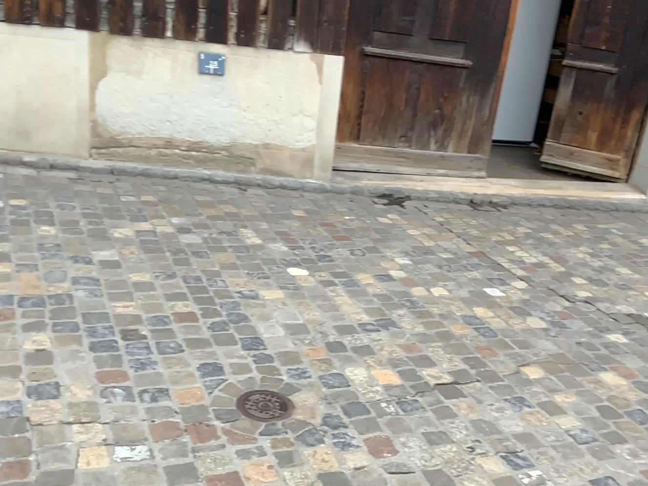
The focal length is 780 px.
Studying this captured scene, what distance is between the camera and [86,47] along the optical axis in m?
4.46

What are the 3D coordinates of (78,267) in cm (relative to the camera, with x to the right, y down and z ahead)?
(-102, 10, 333)

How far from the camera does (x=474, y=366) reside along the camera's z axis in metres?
2.95

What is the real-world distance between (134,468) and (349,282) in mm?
1657

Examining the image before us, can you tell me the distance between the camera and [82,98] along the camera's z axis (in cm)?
454

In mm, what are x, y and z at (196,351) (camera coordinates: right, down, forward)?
(-456, 389, 2796)

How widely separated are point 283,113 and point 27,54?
146cm

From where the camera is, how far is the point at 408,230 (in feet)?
14.5

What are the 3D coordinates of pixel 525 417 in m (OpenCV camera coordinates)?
(0.70, 0.60, 2.63)

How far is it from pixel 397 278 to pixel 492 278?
0.53 m

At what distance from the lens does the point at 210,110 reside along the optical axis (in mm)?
4745

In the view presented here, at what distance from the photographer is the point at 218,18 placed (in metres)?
4.57

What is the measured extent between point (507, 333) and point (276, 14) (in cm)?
244

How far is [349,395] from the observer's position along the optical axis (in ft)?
8.66

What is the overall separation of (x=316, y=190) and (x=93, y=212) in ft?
4.71

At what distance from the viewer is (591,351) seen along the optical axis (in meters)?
3.19

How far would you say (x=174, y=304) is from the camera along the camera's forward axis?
3.13m

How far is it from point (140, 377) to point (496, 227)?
9.21 ft
